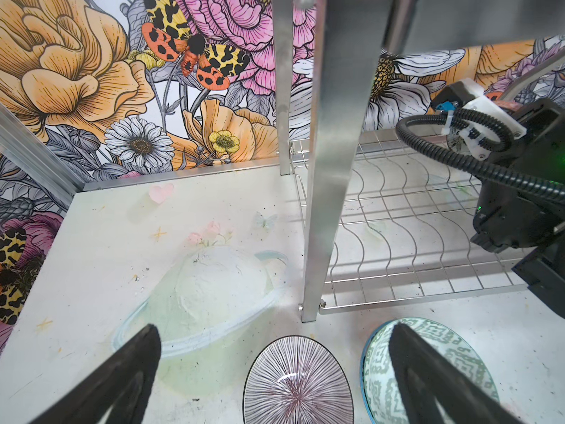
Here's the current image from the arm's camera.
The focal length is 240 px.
Where do I need to move, side to side and up and down, to be pointing at the green patterned bowl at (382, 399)? Give it in centimeters. A rough figure will do. Answer in JSON. Use signs: + is left and up.
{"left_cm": -12, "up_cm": -21}
Question for the scene: gripper goes 11 centimetres ahead in its facing direction — is the green patterned bowl still beyond it? Answer in JSON.
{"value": false}
